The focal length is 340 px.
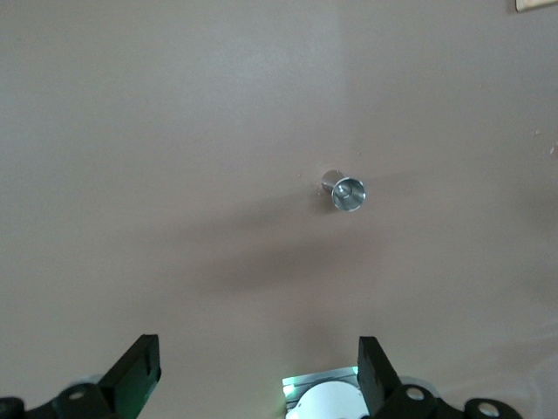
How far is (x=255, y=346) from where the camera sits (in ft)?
2.151

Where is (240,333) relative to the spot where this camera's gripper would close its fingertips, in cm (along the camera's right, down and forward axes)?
(-7.0, 16.9, 48.1)

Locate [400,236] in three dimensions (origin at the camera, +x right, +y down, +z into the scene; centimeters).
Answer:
(21.6, 4.2, 61.5)

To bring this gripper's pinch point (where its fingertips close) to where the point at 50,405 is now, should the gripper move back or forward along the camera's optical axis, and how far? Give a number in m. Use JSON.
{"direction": "back", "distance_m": 0.058}

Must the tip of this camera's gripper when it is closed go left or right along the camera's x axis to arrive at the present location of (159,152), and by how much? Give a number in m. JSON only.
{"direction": "left", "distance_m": 0.189}

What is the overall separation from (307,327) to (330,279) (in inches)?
4.29

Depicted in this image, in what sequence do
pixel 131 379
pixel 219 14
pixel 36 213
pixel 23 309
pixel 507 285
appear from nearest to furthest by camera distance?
pixel 131 379 < pixel 219 14 < pixel 36 213 < pixel 23 309 < pixel 507 285

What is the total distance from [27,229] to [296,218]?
0.456 metres

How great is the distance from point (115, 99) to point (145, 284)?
1.034 ft

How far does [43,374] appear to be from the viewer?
0.640 meters

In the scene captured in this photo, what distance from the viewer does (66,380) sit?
64.8 cm

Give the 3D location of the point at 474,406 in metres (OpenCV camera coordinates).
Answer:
(0.056, 0.056, 0.097)

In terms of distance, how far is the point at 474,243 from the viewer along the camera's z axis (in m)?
0.629

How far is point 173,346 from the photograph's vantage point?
642 mm

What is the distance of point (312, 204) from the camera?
0.588m

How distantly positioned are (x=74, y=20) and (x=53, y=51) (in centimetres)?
5.5

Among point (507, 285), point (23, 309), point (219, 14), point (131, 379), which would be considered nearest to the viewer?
point (131, 379)

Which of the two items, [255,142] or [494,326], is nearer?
[255,142]

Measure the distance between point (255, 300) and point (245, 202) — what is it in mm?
189

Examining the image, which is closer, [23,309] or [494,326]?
[23,309]

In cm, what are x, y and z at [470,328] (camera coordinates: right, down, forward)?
(38.1, 23.4, 67.9)

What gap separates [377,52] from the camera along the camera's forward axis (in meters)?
0.529

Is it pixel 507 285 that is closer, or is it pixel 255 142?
pixel 255 142

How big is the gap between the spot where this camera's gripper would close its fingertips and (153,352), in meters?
0.049

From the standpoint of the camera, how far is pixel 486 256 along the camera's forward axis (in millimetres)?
637

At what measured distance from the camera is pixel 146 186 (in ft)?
1.836

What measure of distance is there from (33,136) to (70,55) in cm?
14.0
